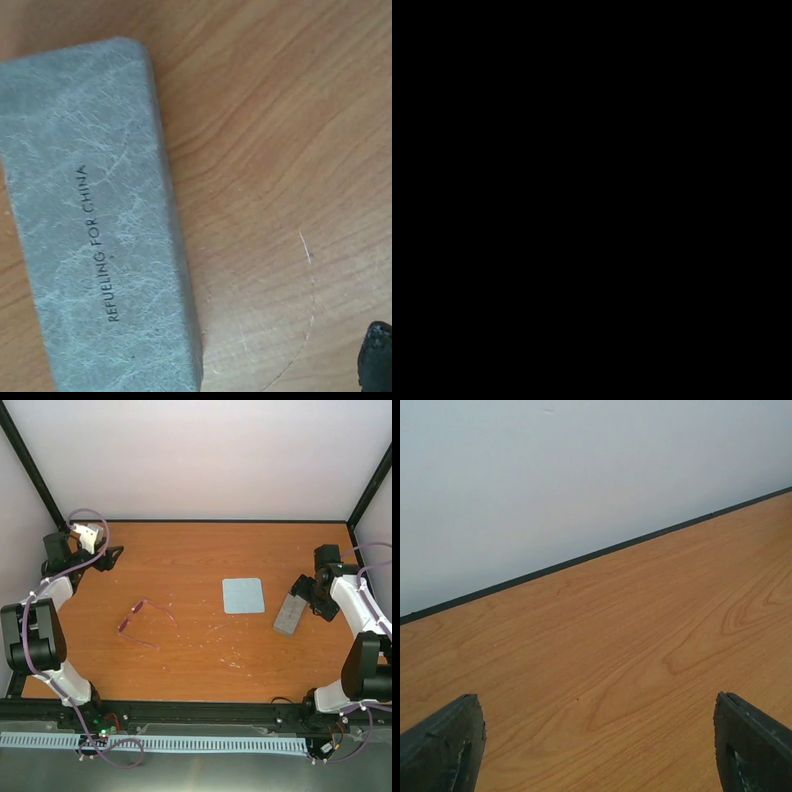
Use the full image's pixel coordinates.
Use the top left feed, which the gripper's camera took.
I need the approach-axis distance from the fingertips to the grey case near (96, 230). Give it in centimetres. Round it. 7 cm
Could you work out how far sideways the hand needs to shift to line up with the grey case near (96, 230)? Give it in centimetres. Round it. Left 3 cm
